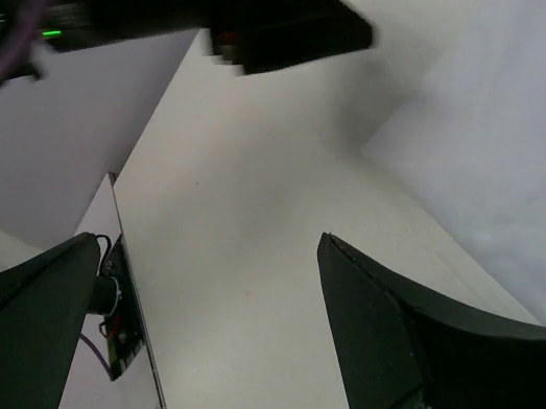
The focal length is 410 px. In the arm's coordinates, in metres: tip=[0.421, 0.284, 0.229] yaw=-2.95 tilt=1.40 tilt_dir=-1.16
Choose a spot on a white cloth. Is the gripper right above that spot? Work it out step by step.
White cloth: at (472, 145)
Where the gripper would land: (469, 301)
Gap right in the image ≈ 0.027 m
Gap up in the image ≈ 0.108 m
Image right, in the arm's axes = (cos(yaw), sin(yaw)) = (cos(-2.95), sin(-2.95)) = (-0.982, -0.190)
Image up, in the arm's axes = (-sin(yaw), cos(yaw)) = (0.190, -0.982)
Move = gap right × image right + gap up × image up = 0.027 × (-0.982, -0.190) + 0.108 × (0.190, -0.982) = (-0.006, -0.111) m
New position = tip + move = (0.421, 0.284) + (-0.006, -0.111) = (0.415, 0.173) m
Length of the move = √((-0.006)² + (-0.111)²) = 0.111 m
Lined up (within 0.02 m)? 0.111 ≥ 0.02, so no
